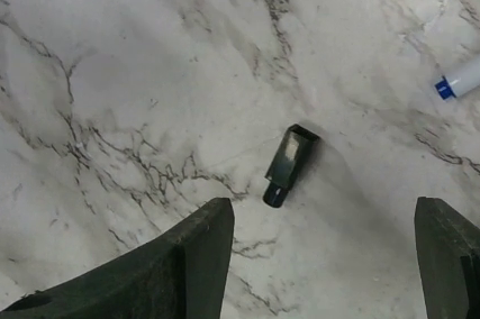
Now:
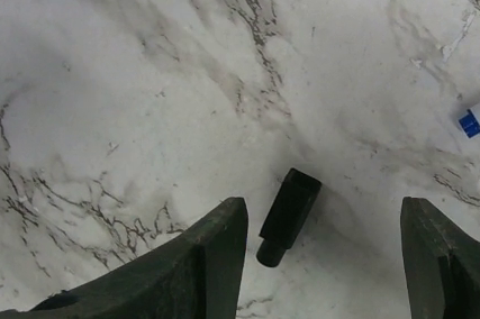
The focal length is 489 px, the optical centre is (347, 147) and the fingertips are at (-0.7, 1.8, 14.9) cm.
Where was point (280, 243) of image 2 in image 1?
[282, 185]
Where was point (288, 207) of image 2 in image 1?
[290, 157]
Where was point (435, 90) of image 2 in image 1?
[416, 60]
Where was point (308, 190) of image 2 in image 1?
[309, 142]
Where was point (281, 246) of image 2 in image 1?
[285, 188]
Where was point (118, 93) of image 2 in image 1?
[161, 58]
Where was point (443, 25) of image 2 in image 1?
[424, 5]
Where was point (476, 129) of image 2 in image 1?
[448, 93]
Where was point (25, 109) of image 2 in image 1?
[88, 70]
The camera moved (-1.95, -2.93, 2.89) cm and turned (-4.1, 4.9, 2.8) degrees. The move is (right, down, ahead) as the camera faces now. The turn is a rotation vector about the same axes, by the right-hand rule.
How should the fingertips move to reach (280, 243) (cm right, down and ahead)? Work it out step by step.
Same point in image 1: (282, 185)
Lens distortion: small
Without the rotation = (282, 185) rotated by (4.1, -4.9, -2.8) degrees = (240, 154)
Disparity in y = 154 - 243 = -89 px
Pixels from centre = 154 - 147 = 7 px
Depth = (focal length * move down - pixels from centre * move ahead) / disparity = (489 * (-2.93) - 7 * 2.89) / (-89) = (-1432.77 - 20.23) / (-89) = -1453 / (-89) = 16.3 cm
Right of the camera = (x - centre x) * depth / focal length = (280 - 347) * 16.3 / 489 = -2.2 cm
Down from the camera = (y - centre y) * depth / focal length = (243 - 147) * 16.3 / 489 = 3.2 cm
Offset = (right, down, depth) - fingertips = (-2.2, 3.2, 16.3) - (-0.7, 1.8, 14.9) = (-1.5, 1.4, 1.4) cm
If I closed now, would that point be between the fingertips? no
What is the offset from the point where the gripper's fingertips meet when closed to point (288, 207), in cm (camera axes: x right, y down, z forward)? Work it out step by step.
Same point in image 1: (290, 157)
Lens distortion: small
Without the rotation = (290, 157) rotated by (4.1, -4.9, -2.8) degrees = (247, 126)
Disparity in y = 126 - 207 = -81 px
Pixels from centre = 126 - 147 = -21 px
Depth = (focal length * move down - pixels from centre * move ahead) / disparity = (489 * (-2.93) - (-21) * 2.89) / (-81) = (-1432.77 - (-60.69)) / (-81) = -1372.08 / (-81) = 16.9 cm
Right of the camera = (x - centre x) * depth / focal length = (288 - 347) * 16.9 / 489 = -2.0 cm
Down from the camera = (y - centre y) * depth / focal length = (207 - 147) * 16.9 / 489 = 2.1 cm
Offset = (right, down, depth) - fingertips = (-2.0, 2.1, 16.9) - (-0.7, 1.8, 14.9) = (-1.3, 0.3, 2.0) cm
If I closed now, would that point be between the fingertips? maybe
